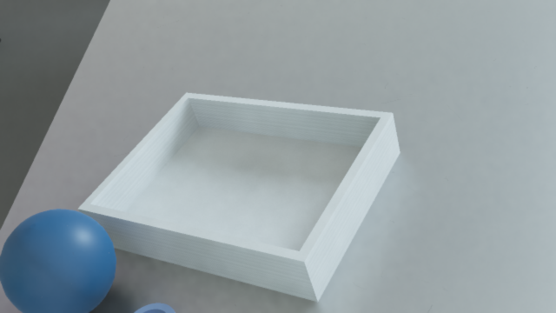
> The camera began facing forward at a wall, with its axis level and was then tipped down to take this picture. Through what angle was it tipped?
37 degrees
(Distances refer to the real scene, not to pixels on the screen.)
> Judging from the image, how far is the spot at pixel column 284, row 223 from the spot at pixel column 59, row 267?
14cm
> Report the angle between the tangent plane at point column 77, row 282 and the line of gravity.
13 degrees
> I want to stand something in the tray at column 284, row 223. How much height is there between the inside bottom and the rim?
3cm
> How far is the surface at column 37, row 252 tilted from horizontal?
34 degrees
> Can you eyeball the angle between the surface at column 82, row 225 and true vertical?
40 degrees
